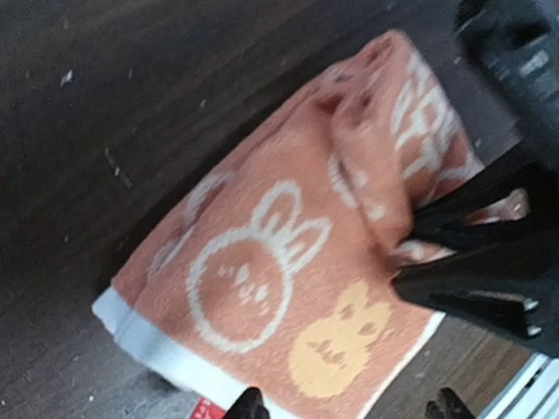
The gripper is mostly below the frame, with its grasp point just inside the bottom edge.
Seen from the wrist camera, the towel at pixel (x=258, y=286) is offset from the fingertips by 3.4 cm to the left.
